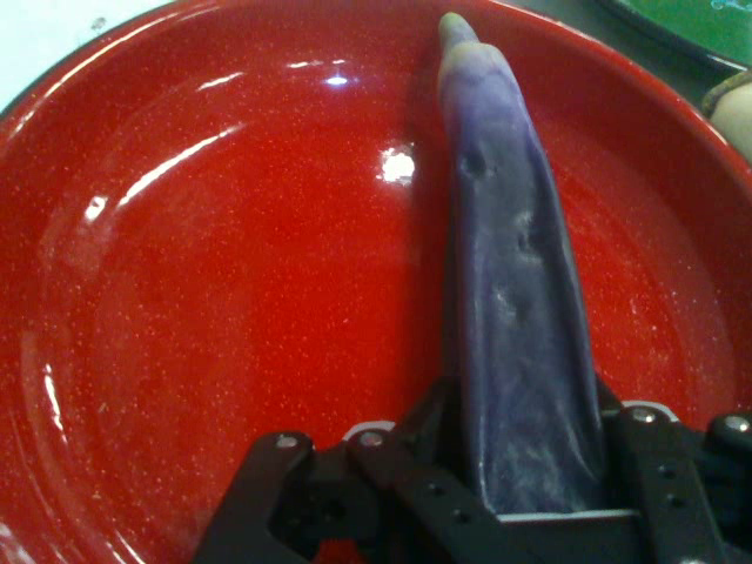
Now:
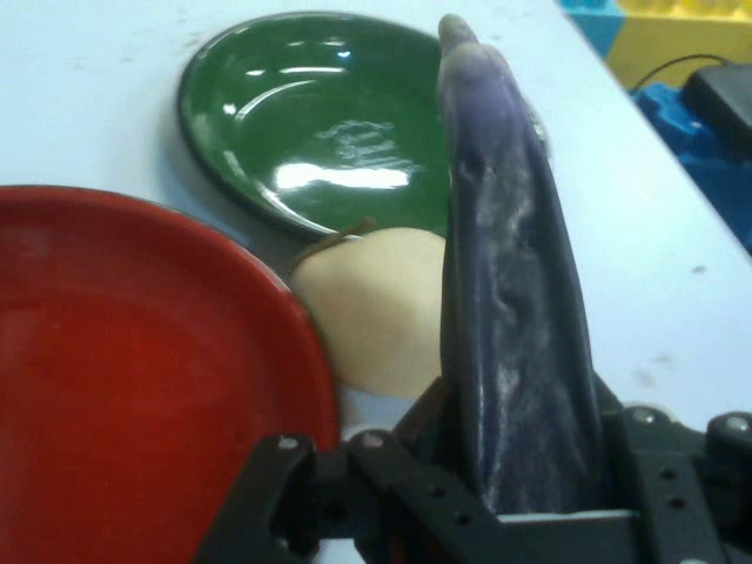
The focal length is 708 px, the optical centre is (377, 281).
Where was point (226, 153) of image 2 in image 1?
out of view
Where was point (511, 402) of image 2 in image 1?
moved
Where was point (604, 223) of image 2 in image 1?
out of view
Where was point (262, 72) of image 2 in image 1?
out of view
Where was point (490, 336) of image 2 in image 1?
moved
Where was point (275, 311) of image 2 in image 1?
[701, 158]
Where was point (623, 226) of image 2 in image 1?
out of view
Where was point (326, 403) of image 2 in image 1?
out of view
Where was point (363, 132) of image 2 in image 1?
out of view
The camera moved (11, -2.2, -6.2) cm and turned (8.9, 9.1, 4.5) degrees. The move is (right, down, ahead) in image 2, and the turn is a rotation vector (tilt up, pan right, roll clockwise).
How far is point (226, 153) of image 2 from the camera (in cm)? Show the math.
Same point in image 1: out of view, so can't triangulate
Depth by eye ≈ 40.3 cm
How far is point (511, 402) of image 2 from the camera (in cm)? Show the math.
Same point in image 1: it moved, so can't triangulate
Depth by eye ≈ 15.2 cm
